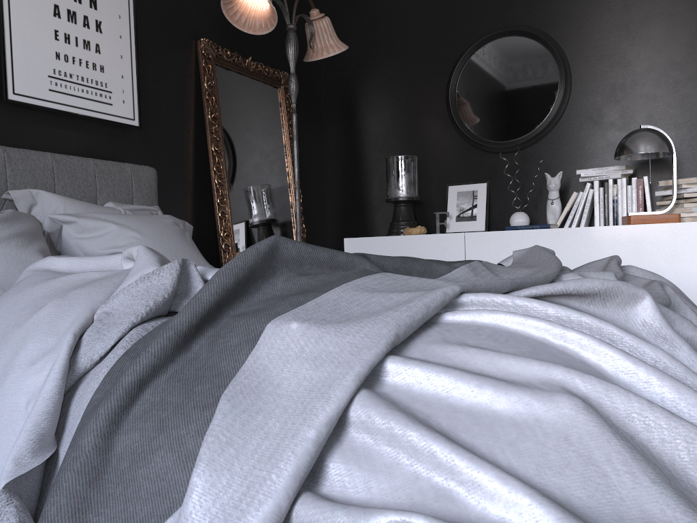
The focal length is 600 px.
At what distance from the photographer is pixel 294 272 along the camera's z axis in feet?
3.93

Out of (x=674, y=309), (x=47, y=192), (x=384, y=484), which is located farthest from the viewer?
(x=47, y=192)

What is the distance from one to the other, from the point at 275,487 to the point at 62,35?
3043mm

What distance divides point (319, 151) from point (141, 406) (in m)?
4.48

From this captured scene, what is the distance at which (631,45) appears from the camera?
407 cm

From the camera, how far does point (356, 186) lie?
515 cm

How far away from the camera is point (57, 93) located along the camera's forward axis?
2.97 m

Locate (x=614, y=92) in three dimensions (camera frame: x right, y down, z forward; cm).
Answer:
(182, -124, 414)

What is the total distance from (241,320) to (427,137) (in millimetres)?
4056

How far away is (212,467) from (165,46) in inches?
138

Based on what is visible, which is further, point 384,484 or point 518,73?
point 518,73

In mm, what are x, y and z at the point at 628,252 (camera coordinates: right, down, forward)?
(1647, -121, 3549)

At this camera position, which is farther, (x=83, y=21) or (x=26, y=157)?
(x=83, y=21)

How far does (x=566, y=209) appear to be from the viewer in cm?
398

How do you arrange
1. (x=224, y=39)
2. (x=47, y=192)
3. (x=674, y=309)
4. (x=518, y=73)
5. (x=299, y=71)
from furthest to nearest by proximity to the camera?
(x=299, y=71), (x=518, y=73), (x=224, y=39), (x=47, y=192), (x=674, y=309)

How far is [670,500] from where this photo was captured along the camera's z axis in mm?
643

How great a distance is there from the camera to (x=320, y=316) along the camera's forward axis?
0.93 m

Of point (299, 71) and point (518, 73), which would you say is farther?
point (299, 71)

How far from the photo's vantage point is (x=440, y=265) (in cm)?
150

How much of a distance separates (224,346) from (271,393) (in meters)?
0.19

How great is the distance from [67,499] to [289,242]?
1.95ft

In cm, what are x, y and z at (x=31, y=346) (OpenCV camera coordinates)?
(-61, 14, 116)

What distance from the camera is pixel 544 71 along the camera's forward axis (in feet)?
14.2
